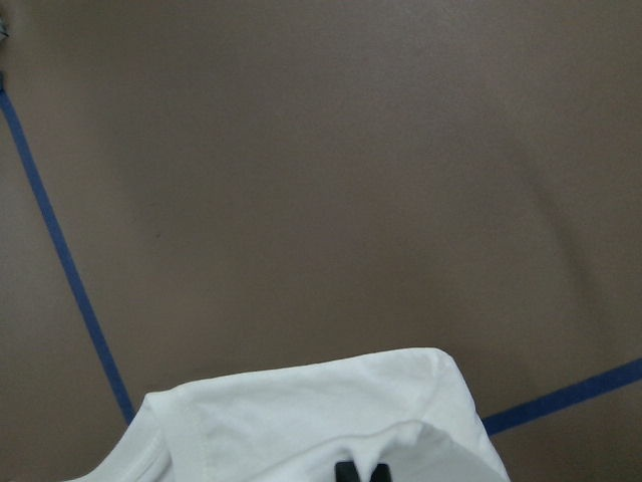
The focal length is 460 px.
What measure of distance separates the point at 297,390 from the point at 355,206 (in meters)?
0.12

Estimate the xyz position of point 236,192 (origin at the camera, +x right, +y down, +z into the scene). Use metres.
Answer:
(-0.054, -0.030, 0.294)

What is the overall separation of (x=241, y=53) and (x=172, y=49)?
0.05m

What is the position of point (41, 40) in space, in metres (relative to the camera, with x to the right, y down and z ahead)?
(-0.204, -0.144, 0.335)

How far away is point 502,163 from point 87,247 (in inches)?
10.80

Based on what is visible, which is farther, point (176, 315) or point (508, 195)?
point (176, 315)

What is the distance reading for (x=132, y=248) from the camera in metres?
0.31

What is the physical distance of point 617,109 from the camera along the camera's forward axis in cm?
23.9

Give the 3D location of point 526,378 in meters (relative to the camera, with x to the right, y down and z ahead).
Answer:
(0.109, 0.074, 0.248)

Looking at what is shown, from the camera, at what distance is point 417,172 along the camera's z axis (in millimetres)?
265

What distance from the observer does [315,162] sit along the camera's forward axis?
28.0cm

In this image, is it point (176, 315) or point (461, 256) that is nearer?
point (461, 256)

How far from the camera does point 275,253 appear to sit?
0.940 feet

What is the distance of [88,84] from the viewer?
12.75 inches

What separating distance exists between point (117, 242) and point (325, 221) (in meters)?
0.15

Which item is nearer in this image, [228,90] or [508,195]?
[508,195]

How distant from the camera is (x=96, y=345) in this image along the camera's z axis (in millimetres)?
319

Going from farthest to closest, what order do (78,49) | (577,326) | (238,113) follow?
(78,49), (238,113), (577,326)

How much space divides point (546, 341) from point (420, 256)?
7.9cm

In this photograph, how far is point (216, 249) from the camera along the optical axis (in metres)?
0.30

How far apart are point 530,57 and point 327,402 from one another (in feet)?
0.73

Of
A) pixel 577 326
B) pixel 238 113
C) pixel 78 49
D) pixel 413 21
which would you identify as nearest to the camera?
pixel 577 326

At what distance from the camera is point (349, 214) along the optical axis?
0.28 m
